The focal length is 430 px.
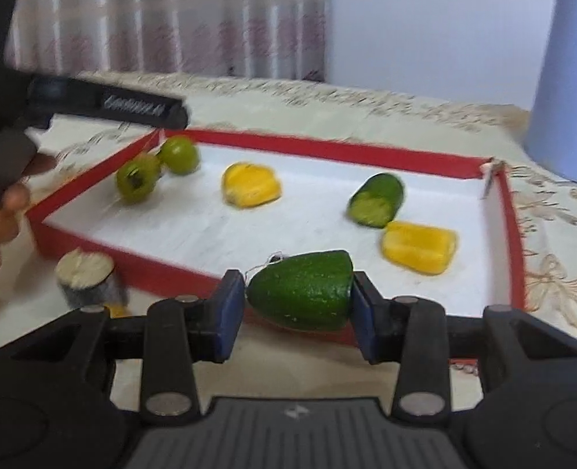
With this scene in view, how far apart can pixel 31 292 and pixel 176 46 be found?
3.213 ft

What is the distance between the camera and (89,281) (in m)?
0.22

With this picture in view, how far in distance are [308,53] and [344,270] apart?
1391 millimetres

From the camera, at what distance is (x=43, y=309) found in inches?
9.23

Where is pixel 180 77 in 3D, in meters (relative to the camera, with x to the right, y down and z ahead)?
(-0.202, -0.286, 0.746)

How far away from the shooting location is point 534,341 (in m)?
0.08

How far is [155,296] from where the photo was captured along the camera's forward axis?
0.816 feet

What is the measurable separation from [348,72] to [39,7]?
3.224ft

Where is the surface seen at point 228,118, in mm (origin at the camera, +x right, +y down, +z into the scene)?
(-78, -148, 537)

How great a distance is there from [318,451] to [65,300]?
0.24 m

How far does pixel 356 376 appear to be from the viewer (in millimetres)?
203

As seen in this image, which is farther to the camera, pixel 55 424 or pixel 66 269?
pixel 66 269

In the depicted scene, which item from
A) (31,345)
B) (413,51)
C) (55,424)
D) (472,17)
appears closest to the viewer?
(55,424)

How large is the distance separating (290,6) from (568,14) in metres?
1.11

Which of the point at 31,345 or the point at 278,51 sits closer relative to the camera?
the point at 31,345

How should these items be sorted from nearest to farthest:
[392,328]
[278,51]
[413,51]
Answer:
[392,328] → [413,51] → [278,51]

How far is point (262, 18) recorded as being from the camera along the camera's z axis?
123.2 centimetres

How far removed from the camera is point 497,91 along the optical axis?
1.06 meters

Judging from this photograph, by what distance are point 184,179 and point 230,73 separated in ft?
3.25

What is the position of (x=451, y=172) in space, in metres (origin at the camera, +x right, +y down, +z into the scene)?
(0.136, -0.049, 0.341)

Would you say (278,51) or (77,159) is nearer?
(77,159)

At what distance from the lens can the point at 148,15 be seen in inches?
40.18

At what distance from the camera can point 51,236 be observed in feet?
0.85
